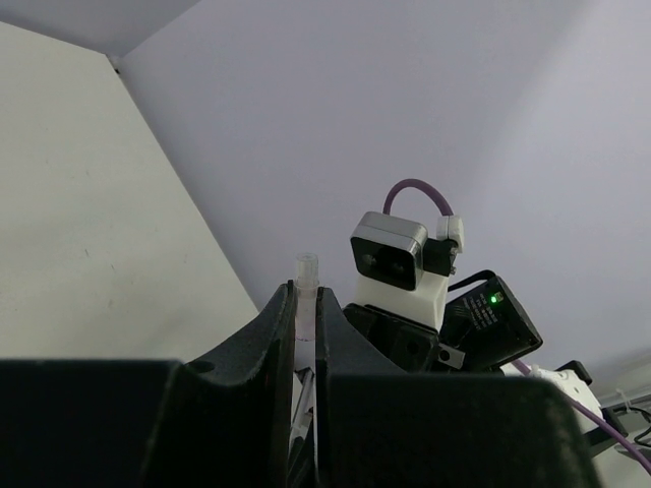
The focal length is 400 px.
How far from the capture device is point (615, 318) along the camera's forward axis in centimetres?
76.3

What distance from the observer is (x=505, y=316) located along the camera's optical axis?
0.276 m

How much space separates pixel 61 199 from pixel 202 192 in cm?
34.7

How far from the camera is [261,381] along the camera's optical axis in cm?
6.2

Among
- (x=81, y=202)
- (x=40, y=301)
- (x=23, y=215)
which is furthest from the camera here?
(x=81, y=202)

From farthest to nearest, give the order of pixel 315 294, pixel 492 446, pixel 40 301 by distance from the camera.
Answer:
pixel 40 301 → pixel 315 294 → pixel 492 446

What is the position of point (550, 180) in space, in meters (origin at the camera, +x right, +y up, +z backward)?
(0.407, 0.119, -0.710)

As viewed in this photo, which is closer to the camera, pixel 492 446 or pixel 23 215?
pixel 492 446

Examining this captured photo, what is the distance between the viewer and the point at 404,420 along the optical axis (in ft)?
0.103

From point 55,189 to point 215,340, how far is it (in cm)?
29.1

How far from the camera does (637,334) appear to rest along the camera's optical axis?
767 millimetres

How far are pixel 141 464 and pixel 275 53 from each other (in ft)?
2.519

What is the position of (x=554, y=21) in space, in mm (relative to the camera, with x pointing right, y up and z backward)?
(379, 369, -646)

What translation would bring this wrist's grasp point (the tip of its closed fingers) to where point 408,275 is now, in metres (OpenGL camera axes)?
(0.056, 0.001, -0.089)

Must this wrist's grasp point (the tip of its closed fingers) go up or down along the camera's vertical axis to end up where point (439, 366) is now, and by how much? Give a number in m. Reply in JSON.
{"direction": "down", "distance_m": 0.053}

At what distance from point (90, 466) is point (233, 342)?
6.1 centimetres

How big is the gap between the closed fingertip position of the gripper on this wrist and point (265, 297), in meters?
0.664

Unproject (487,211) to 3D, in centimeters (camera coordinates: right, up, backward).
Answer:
(30.3, 6.4, -73.6)

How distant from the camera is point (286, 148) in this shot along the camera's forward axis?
2.444 feet

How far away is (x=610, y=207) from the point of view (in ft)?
2.331

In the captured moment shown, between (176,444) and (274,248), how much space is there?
2.531 ft

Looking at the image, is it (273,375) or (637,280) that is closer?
(273,375)

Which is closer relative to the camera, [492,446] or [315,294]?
[492,446]

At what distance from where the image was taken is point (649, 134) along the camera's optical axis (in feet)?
2.209

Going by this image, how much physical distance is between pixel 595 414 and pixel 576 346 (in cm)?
42.0

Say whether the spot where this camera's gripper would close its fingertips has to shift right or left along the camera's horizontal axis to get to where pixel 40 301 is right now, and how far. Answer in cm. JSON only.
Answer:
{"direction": "left", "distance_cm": 26.0}

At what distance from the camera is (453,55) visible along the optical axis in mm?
674
